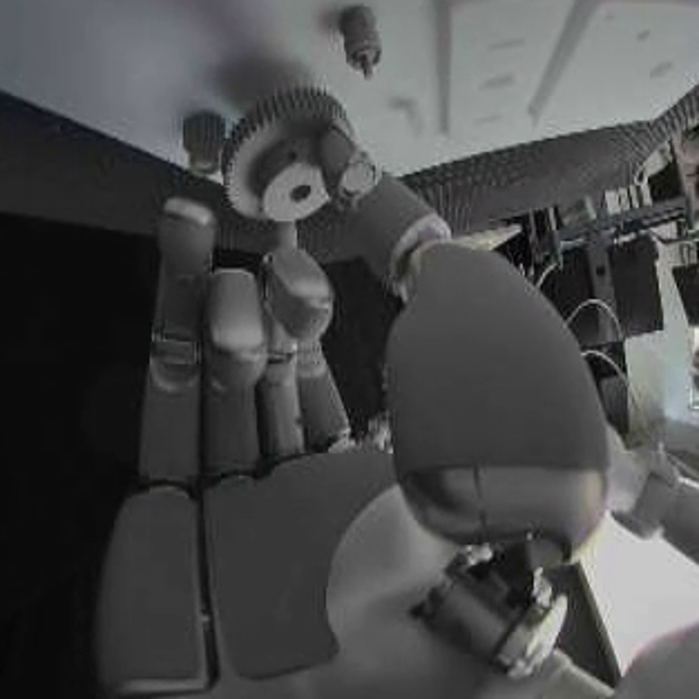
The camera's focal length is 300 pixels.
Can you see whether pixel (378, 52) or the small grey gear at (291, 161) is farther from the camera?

The more distant is the small grey gear at (291, 161).

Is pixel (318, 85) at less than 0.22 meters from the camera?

yep

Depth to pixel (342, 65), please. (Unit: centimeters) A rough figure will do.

Roughly 10 centimeters from the viewpoint.

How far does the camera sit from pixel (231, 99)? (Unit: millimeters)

I'd estimate 110 millimeters.

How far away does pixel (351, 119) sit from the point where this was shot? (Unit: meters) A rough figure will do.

It's 0.15 meters away.

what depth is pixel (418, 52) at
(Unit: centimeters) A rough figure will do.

10 centimeters, roughly.

